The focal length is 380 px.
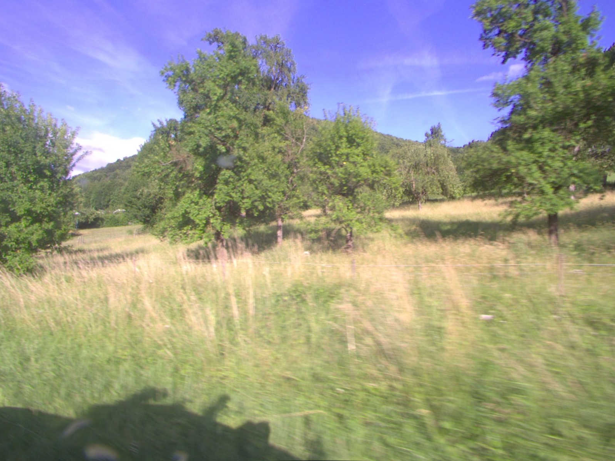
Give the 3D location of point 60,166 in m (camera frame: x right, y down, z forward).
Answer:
(-8.68, -2.16, 13.58)

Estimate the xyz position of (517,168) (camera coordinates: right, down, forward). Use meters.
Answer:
(6.16, -1.74, 10.96)

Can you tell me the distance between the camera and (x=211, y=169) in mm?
14492

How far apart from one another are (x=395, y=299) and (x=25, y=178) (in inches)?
539

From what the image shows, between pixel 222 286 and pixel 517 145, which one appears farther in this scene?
pixel 517 145

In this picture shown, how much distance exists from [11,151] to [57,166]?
1362 mm

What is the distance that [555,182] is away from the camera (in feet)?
37.9

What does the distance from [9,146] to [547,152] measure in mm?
17005

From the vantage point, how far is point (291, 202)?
19986 mm

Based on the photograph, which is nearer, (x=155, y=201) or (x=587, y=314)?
(x=587, y=314)

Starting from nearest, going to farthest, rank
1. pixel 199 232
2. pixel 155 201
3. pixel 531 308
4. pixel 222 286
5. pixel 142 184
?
pixel 531 308 < pixel 222 286 < pixel 199 232 < pixel 155 201 < pixel 142 184

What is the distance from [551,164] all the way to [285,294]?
895 cm

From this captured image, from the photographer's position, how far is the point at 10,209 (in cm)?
1281

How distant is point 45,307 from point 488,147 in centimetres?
1220

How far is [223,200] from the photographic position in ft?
45.2

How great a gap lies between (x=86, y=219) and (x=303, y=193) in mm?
73164

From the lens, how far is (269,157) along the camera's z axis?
1560 cm

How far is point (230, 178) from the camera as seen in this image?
44.8 ft

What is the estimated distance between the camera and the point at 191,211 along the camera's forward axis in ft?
47.7

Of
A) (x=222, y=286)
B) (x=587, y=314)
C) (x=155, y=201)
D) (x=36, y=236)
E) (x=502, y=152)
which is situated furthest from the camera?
(x=155, y=201)

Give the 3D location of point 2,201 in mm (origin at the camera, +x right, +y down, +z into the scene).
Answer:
(-9821, -898, 12454)

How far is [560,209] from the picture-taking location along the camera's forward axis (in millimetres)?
9884

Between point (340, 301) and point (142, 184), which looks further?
point (142, 184)
